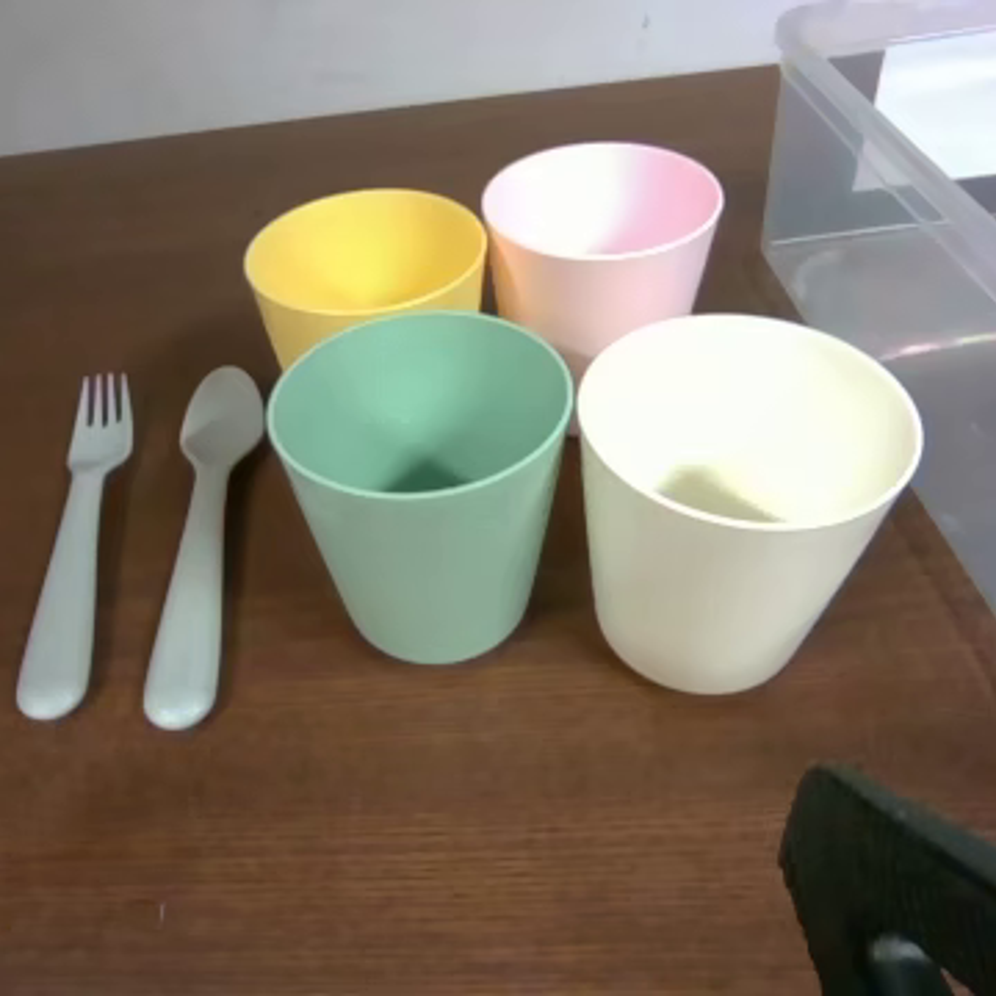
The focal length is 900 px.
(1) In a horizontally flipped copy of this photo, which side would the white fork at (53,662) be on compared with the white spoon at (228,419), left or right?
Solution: right
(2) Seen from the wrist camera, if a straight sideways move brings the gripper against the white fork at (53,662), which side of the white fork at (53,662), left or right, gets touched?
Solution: right
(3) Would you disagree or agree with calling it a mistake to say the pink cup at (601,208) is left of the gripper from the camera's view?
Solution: agree
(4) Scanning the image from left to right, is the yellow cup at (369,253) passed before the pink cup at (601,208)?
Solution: yes
